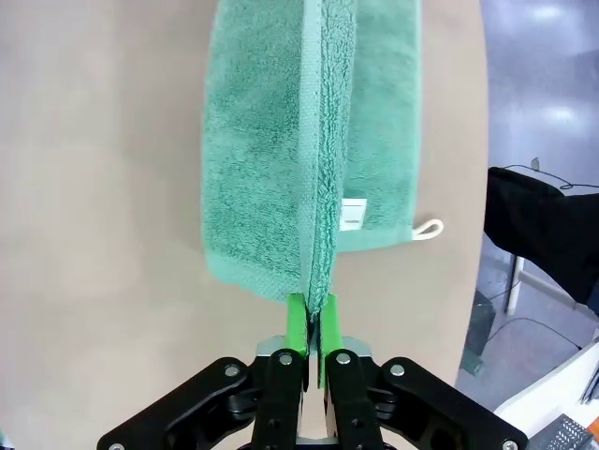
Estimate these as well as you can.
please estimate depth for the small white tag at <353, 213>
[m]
I'd say 0.279 metres.
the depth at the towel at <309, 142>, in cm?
Roughly 12.7 centimetres from the viewpoint.
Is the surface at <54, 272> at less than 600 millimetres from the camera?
yes
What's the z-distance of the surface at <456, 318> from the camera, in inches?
Approximately 13.9 inches.
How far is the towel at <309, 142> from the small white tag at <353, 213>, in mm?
~158 millimetres
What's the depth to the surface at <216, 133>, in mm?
I'd estimate 216 millimetres.
